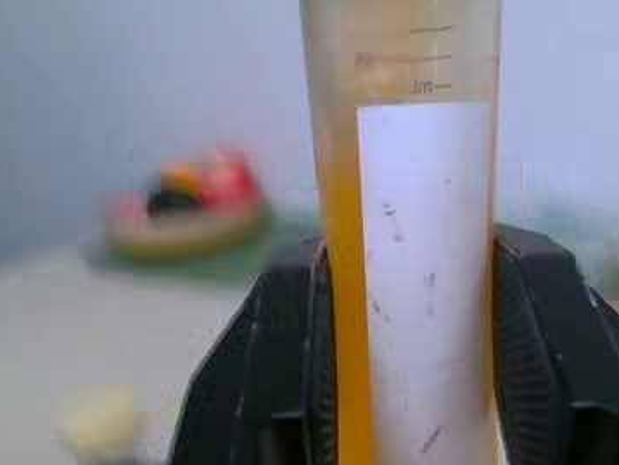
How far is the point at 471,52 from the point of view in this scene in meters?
0.083

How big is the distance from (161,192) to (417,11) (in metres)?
0.784

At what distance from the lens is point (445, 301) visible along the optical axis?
0.284ft

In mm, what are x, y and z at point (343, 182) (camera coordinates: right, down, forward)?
(4, -6, 88)

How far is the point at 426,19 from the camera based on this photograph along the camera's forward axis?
0.080 m

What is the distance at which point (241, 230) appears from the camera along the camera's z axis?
2.722 ft

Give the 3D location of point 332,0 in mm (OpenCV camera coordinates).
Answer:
(3, -28, 84)

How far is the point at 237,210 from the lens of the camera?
32.76 inches

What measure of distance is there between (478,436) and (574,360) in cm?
3.3

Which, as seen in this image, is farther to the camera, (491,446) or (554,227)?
(554,227)

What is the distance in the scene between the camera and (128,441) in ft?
0.939

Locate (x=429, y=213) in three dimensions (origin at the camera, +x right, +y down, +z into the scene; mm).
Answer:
(15, -2, 84)

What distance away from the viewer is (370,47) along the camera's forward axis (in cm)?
8.1

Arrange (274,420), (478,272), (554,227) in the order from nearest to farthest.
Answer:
(274,420), (478,272), (554,227)

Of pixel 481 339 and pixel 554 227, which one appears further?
pixel 554 227

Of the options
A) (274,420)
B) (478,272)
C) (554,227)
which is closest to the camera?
(274,420)

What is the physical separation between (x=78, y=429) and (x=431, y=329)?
0.240 meters

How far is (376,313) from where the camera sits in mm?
88

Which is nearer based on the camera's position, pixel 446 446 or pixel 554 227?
pixel 446 446

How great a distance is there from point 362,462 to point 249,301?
0.104 ft

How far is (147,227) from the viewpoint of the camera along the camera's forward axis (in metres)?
0.811
